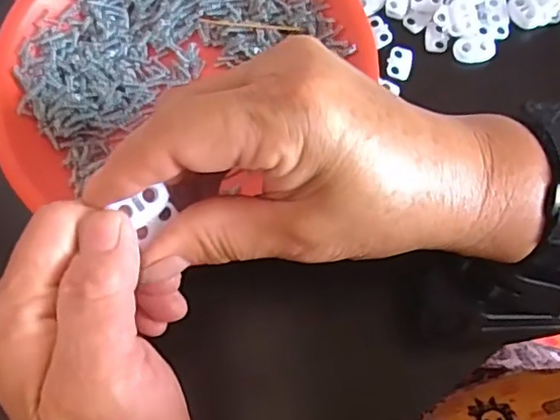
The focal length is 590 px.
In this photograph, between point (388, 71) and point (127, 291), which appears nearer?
point (127, 291)

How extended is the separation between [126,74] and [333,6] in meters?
0.12

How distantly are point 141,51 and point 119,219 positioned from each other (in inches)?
6.39

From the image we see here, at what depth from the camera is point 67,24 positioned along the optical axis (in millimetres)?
324

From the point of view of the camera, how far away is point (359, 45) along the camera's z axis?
302 mm

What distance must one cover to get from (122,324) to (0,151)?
0.16 meters

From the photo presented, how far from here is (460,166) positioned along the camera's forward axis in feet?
0.67

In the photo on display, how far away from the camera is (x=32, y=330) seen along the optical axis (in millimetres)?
179

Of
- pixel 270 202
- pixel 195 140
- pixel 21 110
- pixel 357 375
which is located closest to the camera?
pixel 195 140

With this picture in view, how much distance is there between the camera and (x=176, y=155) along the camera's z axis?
0.585 ft

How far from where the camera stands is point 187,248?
202mm

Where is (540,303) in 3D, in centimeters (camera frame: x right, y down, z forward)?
(10.5, 3.7, 23.8)

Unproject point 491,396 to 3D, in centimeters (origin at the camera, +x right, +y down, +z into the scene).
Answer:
(10.5, 9.2, 29.5)

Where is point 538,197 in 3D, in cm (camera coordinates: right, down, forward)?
(9.5, -0.5, 21.5)

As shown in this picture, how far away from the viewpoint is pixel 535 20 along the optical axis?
0.32 meters

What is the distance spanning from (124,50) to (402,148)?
7.78 inches

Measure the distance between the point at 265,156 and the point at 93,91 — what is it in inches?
6.95

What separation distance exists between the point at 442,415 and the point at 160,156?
0.20 metres

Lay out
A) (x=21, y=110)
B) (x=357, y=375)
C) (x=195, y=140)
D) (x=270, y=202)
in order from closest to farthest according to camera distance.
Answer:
(x=195, y=140)
(x=270, y=202)
(x=21, y=110)
(x=357, y=375)

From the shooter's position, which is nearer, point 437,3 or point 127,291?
point 127,291

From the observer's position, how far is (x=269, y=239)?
0.20 meters

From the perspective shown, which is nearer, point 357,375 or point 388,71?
point 388,71

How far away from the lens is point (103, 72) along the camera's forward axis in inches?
12.63
